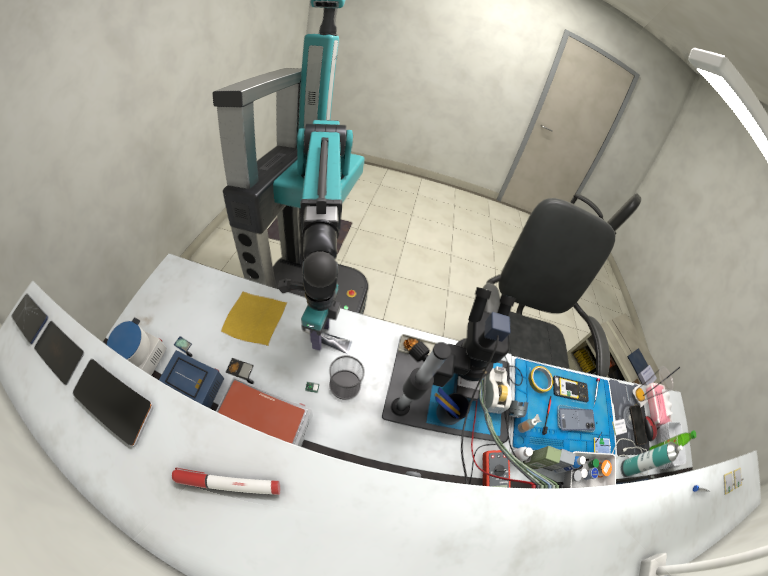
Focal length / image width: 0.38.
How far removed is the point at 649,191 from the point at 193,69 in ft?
13.900

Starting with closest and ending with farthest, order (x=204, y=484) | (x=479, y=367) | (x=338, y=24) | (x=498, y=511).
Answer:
(x=204, y=484) → (x=498, y=511) → (x=479, y=367) → (x=338, y=24)

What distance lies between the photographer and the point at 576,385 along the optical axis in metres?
0.806

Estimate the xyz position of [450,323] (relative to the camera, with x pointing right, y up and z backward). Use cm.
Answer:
(43.2, -23.1, -184.7)

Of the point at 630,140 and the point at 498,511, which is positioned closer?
the point at 498,511

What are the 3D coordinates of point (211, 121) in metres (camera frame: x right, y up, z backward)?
(-1.194, 1.153, -1.535)

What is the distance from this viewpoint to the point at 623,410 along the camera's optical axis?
30.08 inches

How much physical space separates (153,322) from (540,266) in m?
1.503

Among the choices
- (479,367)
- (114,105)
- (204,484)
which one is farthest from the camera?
(114,105)

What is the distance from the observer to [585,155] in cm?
234.7

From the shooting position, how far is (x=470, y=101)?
2349 millimetres

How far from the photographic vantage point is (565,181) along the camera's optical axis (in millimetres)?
2642

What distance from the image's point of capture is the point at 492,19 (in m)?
1.672

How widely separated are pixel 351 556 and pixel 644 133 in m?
3.811

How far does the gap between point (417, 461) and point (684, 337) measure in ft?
8.472

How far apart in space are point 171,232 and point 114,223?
0.507 m

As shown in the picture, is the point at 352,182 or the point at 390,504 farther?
the point at 352,182

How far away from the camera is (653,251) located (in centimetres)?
205.0

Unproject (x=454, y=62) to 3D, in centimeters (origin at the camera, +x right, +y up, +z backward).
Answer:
(65.9, 210.8, -209.2)

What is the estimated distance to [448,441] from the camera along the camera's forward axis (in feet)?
2.178

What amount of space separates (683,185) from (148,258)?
14.672 feet

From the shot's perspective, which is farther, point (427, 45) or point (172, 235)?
point (427, 45)

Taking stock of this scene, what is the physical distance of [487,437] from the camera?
0.671 m
